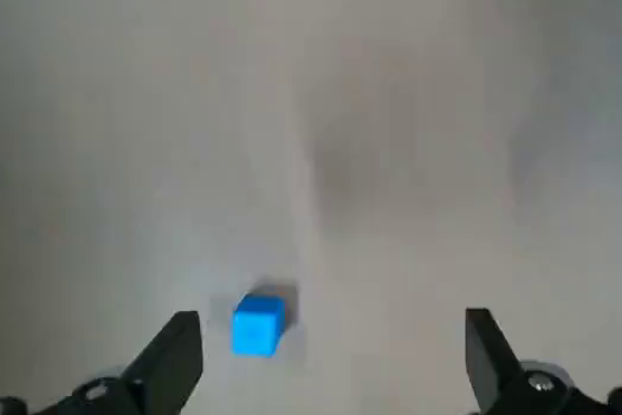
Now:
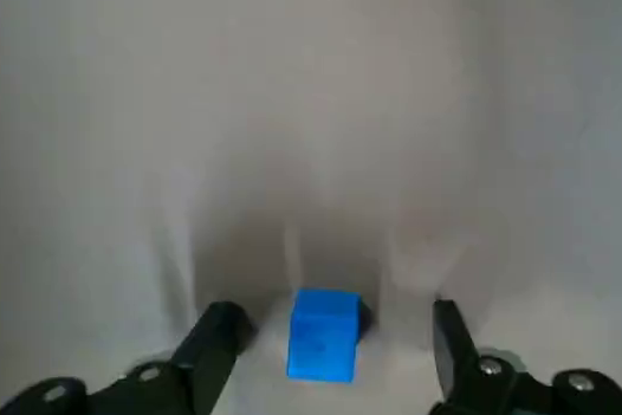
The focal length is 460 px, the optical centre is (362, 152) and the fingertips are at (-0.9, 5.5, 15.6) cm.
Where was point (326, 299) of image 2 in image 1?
[257, 303]
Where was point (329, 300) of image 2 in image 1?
[259, 304]
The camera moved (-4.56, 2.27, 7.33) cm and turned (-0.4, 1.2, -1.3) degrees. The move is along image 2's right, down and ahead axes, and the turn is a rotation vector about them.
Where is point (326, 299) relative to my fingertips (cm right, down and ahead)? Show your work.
Same point in image 1: (257, 303)
Lens distortion: small
Without the rotation = (257, 303) rotated by (0.4, -1.2, 1.3) degrees = (244, 298)
Parallax in x = 244 - 326 = -82 px
Pixels from centre = 244 - 362 = -118 px
Depth = (focal length * move right - pixels from centre * move ahead) / parallax = (460 * (-4.56) - (-118) * 7.33) / (-82) = (-2097.6 - (-864.94)) / (-82) = -1232.66 / (-82) = 15.0 cm
Right of the camera = (x - centre x) * depth / focal length = (326 - 362) * 15.0 / 460 = -1.2 cm
Down from the camera = (y - centre y) * depth / focal length = (299 - 152) * 15.0 / 460 = 4.8 cm
Offset = (right, down, depth) - fingertips = (-1.2, 4.8, 15.0) - (-0.9, 5.5, 15.6) = (-0.3, -0.7, -0.6) cm
Would closing now pinch that exact spot? yes
